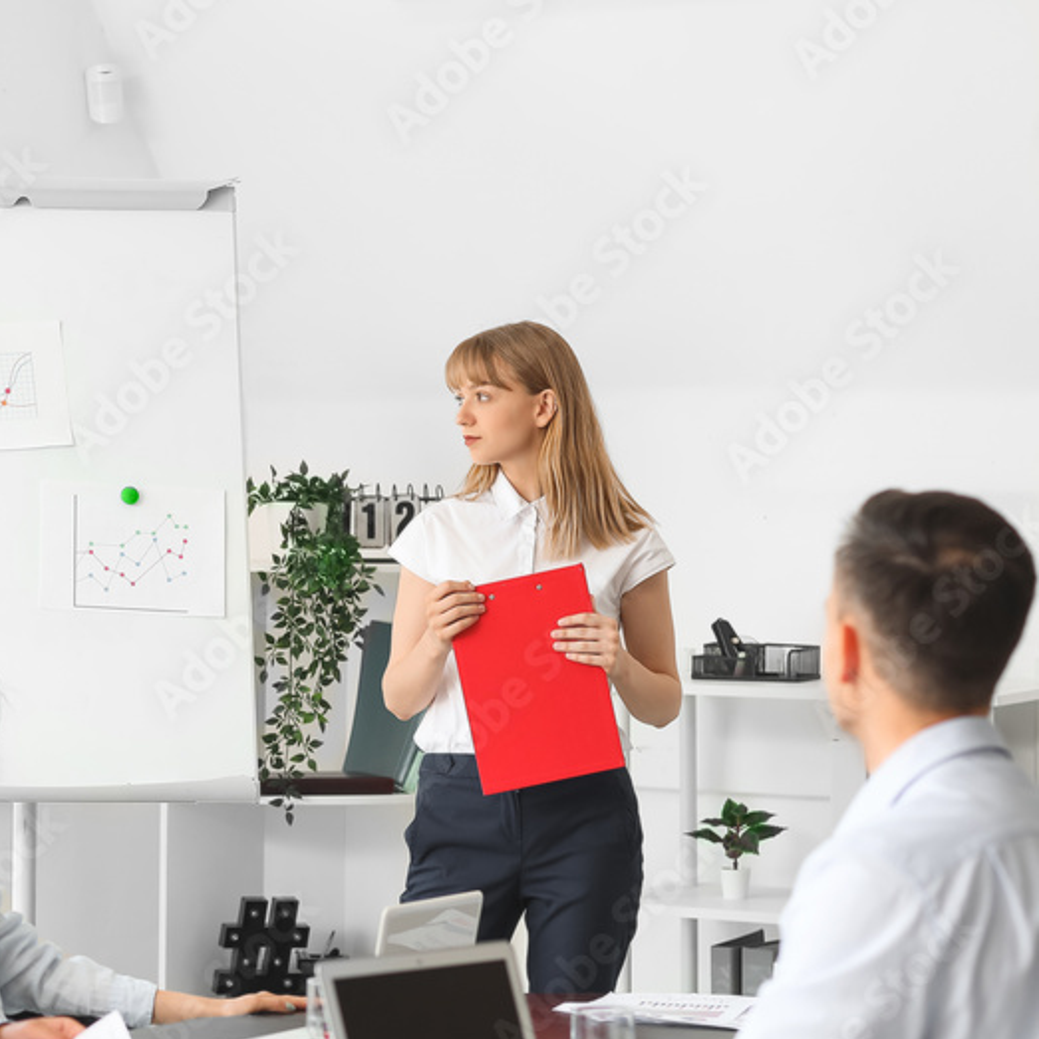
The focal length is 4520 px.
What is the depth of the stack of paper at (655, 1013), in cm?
610.9
